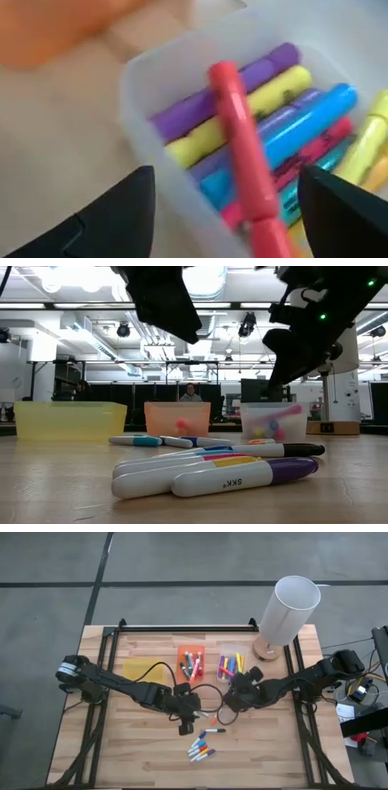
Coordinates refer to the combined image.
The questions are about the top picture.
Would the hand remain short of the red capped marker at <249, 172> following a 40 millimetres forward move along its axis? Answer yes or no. Yes
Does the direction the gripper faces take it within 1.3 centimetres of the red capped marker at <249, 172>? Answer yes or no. No
